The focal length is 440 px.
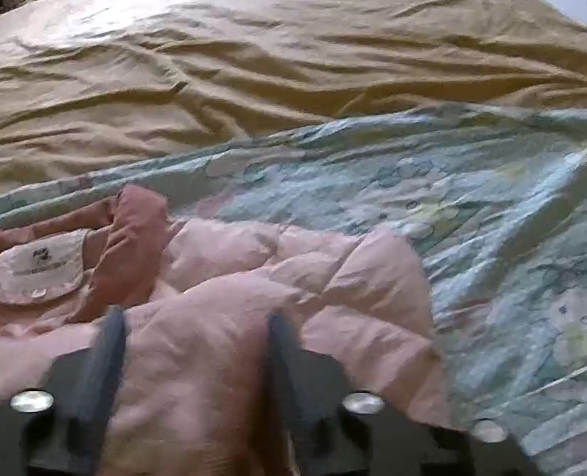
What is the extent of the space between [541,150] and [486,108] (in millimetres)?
74

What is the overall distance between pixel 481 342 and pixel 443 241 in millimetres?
87

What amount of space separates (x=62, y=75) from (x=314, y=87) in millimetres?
480

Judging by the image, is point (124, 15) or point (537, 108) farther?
point (124, 15)

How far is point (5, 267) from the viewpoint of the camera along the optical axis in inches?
12.64

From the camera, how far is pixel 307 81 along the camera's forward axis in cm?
49.0

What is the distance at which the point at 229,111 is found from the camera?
0.473m

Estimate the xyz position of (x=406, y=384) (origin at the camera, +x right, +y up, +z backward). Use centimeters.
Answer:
(5.9, -7.3, -20.6)

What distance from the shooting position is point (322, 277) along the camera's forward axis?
25.0 cm

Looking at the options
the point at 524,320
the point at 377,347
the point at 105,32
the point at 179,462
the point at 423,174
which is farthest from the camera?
the point at 105,32

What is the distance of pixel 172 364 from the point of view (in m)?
0.193

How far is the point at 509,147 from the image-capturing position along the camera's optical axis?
1.227 feet

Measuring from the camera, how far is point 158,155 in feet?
1.461

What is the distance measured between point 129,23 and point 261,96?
489 millimetres

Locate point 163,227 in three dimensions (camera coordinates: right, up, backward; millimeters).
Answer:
(-99, 8, -324)

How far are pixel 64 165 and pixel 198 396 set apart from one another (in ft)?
1.268

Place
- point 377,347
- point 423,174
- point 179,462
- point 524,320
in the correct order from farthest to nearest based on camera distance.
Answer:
point 423,174 → point 524,320 → point 377,347 → point 179,462

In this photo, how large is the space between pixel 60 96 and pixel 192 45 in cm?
22.8

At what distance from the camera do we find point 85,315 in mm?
276

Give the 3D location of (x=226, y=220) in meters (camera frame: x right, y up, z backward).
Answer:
(-0.056, 0.014, -0.362)

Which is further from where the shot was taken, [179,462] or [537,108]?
[537,108]

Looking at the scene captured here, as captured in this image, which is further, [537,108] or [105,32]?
[105,32]

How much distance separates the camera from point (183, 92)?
51.6 centimetres
